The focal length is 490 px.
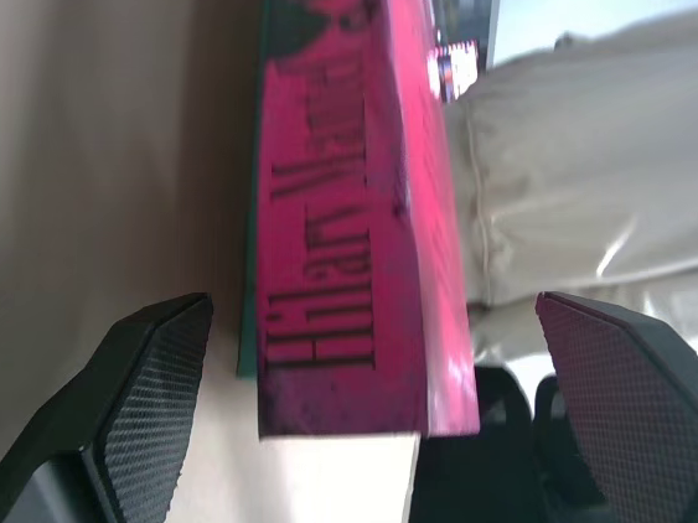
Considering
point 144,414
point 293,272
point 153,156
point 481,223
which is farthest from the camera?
point 481,223

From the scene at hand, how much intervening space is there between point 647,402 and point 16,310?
10.3 cm

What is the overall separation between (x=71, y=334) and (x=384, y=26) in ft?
0.299

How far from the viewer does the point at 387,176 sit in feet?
0.307

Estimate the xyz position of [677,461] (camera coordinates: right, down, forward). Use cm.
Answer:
(4.2, 2.5, 6.2)

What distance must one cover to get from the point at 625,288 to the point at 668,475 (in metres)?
0.659

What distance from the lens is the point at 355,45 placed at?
0.106 m

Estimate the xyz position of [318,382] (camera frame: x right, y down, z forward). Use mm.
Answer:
(-5, 21, 84)

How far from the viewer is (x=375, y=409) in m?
0.081

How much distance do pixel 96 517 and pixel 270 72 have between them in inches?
3.59

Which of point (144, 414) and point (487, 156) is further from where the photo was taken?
point (487, 156)

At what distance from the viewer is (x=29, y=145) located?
9.2 cm

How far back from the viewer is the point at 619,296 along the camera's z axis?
0.638 metres

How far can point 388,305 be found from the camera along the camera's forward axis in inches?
3.36

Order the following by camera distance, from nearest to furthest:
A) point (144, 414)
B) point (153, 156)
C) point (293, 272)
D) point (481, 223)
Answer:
point (144, 414), point (293, 272), point (153, 156), point (481, 223)

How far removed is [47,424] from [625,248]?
0.697 metres

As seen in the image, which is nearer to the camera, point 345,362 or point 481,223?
point 345,362

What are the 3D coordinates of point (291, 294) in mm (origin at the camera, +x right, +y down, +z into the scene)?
(-11, 6, 90)

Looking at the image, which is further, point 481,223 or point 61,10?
point 481,223

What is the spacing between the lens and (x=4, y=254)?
84 mm

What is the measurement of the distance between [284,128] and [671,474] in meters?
0.088

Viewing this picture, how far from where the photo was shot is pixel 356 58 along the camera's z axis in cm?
10.4

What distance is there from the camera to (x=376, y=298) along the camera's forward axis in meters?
0.086
